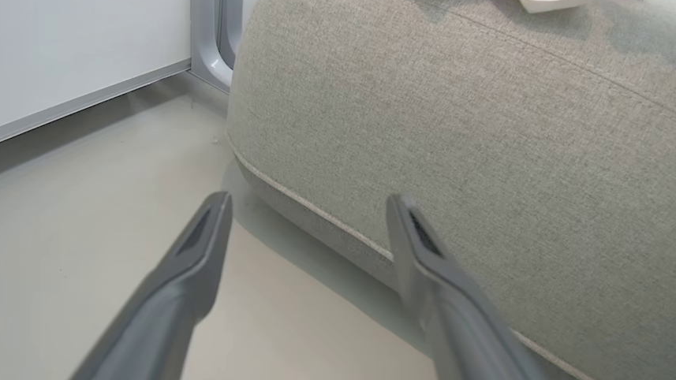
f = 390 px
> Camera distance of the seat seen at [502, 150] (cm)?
About 28.4 centimetres
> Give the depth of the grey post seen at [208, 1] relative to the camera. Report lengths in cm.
About 56.8 centimetres
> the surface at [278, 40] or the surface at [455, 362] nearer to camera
The surface at [455, 362]
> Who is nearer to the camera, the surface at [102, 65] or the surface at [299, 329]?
The surface at [299, 329]
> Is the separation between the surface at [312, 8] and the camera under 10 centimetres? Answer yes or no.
No
